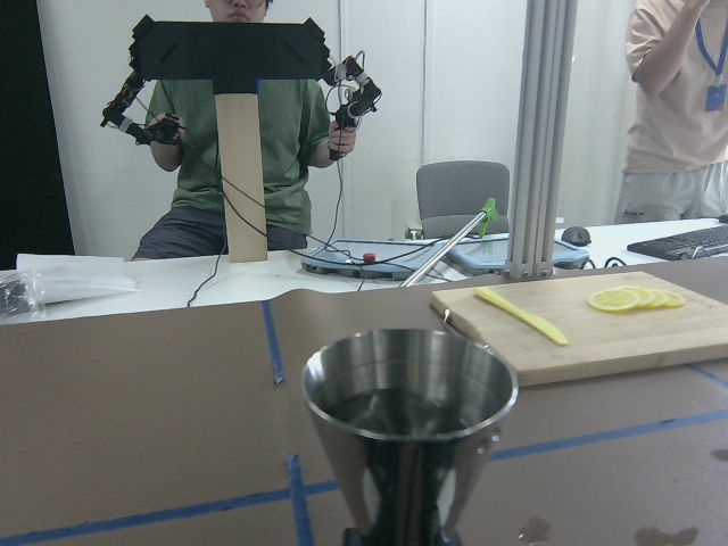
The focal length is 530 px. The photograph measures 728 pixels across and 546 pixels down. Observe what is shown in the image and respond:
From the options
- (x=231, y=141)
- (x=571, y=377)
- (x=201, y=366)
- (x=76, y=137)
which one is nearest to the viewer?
(x=571, y=377)

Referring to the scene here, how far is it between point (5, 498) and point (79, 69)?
7.456 ft

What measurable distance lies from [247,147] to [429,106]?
1612mm

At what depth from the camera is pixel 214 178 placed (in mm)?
1585

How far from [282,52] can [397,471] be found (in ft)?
3.913

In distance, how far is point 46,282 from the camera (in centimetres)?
97.4

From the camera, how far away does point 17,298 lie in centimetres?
91.7

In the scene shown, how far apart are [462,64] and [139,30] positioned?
1852mm

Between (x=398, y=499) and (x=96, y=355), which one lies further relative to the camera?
(x=96, y=355)

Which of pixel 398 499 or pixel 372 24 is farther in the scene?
pixel 372 24

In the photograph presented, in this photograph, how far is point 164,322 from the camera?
2.159 ft

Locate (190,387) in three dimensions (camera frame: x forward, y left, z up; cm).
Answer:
(50.0, 16.4, -10.5)

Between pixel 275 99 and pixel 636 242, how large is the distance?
1092 mm

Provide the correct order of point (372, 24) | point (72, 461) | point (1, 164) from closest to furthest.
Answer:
point (72, 461) → point (1, 164) → point (372, 24)

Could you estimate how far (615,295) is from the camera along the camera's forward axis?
651mm

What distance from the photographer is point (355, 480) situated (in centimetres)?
18.1

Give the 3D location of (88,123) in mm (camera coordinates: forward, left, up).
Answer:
(2231, 1168, 645)

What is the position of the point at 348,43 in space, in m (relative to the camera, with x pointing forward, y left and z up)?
(2.462, 0.074, 1.082)

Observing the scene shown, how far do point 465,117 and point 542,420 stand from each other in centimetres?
247.4

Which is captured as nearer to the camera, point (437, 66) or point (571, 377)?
point (571, 377)

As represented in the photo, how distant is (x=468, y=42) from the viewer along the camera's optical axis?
2594 millimetres

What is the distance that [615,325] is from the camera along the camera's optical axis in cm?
58.1

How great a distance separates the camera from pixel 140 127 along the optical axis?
1.304 meters
